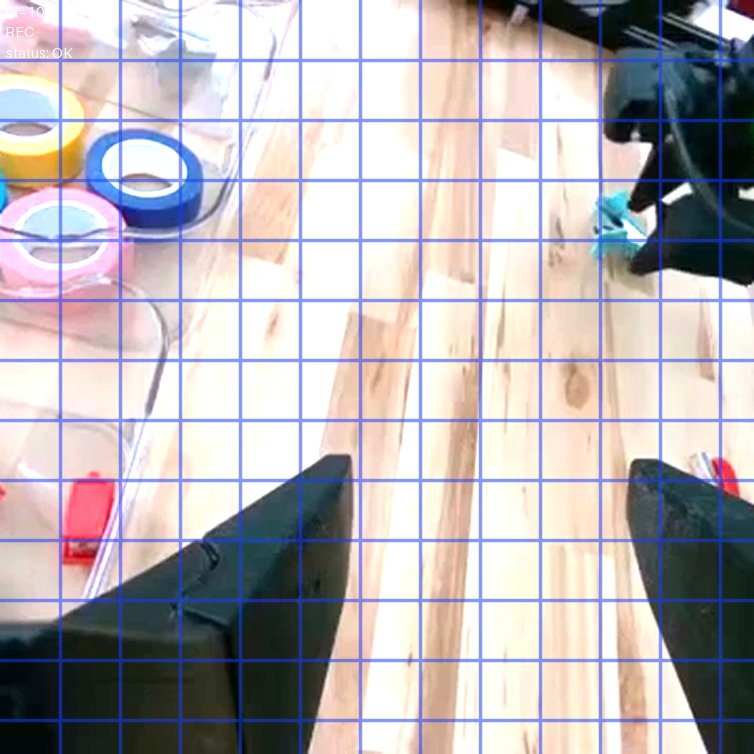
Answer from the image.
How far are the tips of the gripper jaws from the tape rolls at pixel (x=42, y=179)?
About 14.6 inches straight-line.
